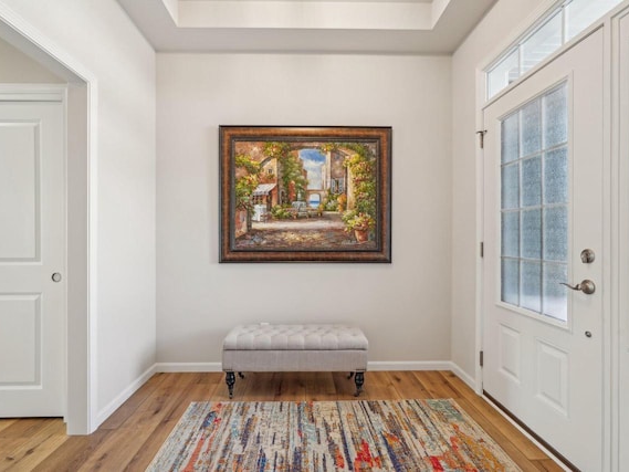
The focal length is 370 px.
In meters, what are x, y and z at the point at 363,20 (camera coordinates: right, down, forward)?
(0.40, -1.77, 3.02)

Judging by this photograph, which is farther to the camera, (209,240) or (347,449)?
(209,240)

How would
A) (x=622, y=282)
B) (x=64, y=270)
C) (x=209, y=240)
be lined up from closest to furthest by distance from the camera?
(x=622, y=282) → (x=64, y=270) → (x=209, y=240)

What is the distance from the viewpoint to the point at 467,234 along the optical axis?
3.12 meters

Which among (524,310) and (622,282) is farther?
(524,310)

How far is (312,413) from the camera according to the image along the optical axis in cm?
254

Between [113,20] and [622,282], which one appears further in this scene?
[113,20]

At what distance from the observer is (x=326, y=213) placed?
336 cm

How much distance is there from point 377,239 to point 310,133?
1.14 metres

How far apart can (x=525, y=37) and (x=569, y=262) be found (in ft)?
4.79

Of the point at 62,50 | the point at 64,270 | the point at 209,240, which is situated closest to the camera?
the point at 62,50

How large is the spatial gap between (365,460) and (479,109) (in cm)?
260

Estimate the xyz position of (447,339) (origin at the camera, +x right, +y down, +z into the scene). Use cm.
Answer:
(122, 96, 342)

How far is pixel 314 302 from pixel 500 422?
1.65 metres

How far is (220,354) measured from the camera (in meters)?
3.33

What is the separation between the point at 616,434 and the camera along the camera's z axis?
5.58 feet

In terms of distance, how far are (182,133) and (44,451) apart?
2534 millimetres

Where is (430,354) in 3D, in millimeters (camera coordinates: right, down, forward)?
(1069, 1092, 3410)

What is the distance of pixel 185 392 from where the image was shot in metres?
2.88

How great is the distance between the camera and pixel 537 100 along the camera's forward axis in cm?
224

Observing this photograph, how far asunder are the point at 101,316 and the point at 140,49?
7.15 feet

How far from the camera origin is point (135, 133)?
2934mm

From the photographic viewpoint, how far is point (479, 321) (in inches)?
114
